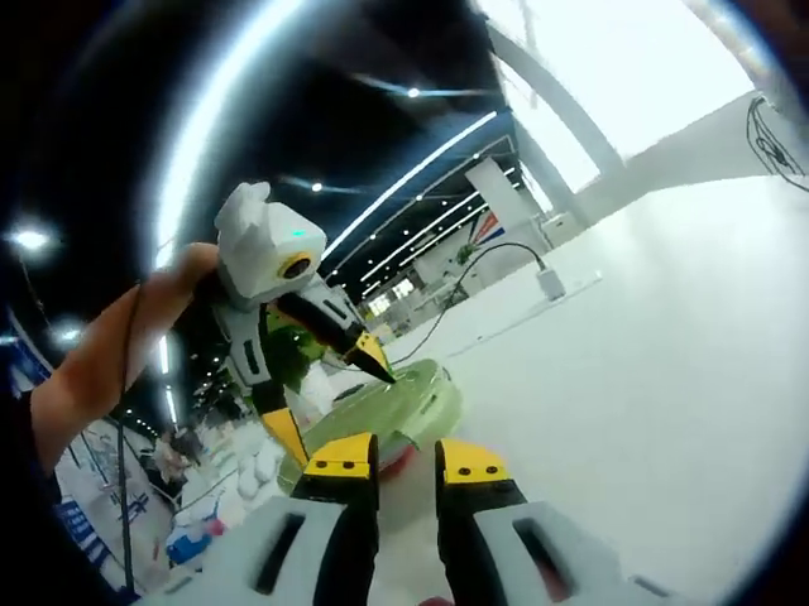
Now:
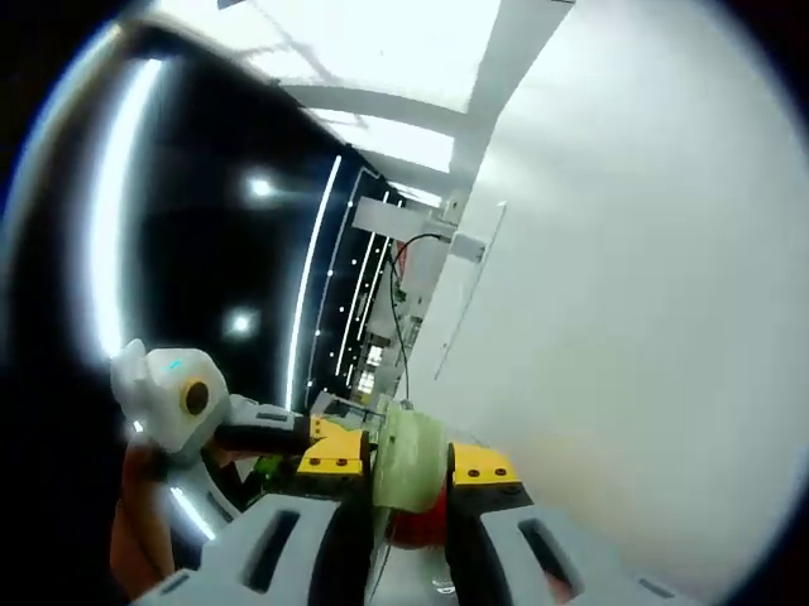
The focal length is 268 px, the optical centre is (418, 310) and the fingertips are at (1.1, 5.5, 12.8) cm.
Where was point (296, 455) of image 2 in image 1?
[331, 349]
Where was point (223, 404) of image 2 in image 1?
[305, 279]
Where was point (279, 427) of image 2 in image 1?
[336, 321]
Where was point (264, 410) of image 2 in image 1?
[332, 300]
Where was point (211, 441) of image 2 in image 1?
[274, 300]
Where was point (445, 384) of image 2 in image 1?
[461, 366]
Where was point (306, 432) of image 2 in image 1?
[355, 337]
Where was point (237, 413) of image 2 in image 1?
[307, 289]
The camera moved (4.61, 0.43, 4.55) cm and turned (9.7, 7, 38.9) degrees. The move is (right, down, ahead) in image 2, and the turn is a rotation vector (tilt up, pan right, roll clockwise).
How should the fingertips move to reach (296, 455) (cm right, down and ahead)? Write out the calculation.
In image 1: (331, 349)
Lens distortion: too large to triangulate
Depth by eye ≈ 17.6 cm
Right of the camera ≈ -9.8 cm
Down from the camera ≈ 11.7 cm
From the fingertips = (right, down, depth) - fingertips = (-9.8, 11.7, 17.6) - (1.1, 5.5, 12.8) = (-10.9, 6.2, 4.8) cm
If I closed now, would that point be between the fingertips? no
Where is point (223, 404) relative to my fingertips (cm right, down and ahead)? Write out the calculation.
In image 1: (305, 279)
Lens distortion: too large to triangulate
Depth by eye ≈ 15.3 cm
Right of the camera ≈ -14.8 cm
Down from the camera ≈ 7.2 cm
From the fingertips = (right, down, depth) - fingertips = (-14.8, 7.2, 15.3) - (1.1, 5.5, 12.8) = (-15.9, 1.7, 2.5) cm
If I closed now, would that point be between the fingertips? no
